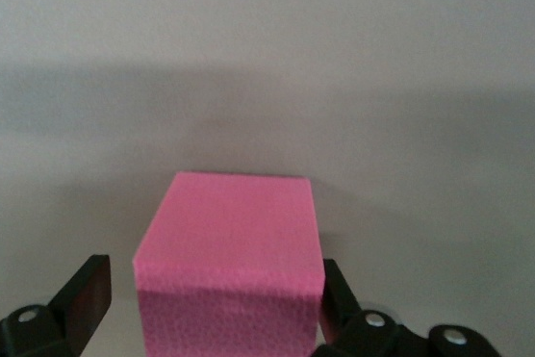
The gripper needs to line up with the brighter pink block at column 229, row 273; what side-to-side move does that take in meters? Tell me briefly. Should be 0.008m to the right.
